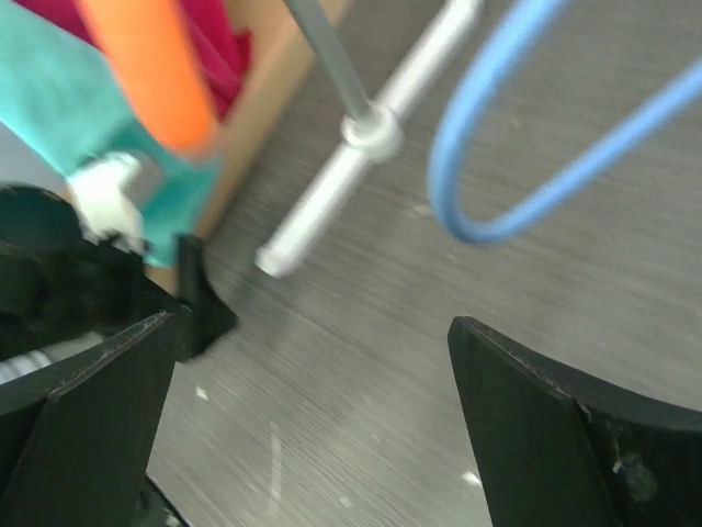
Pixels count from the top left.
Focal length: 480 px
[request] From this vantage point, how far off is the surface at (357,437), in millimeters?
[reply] I'd say 411 millimeters.
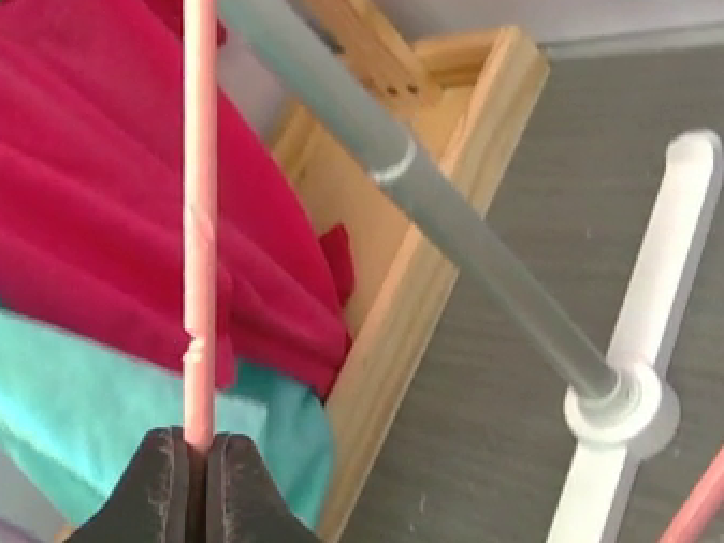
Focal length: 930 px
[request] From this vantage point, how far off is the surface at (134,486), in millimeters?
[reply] I'd say 109 millimeters.
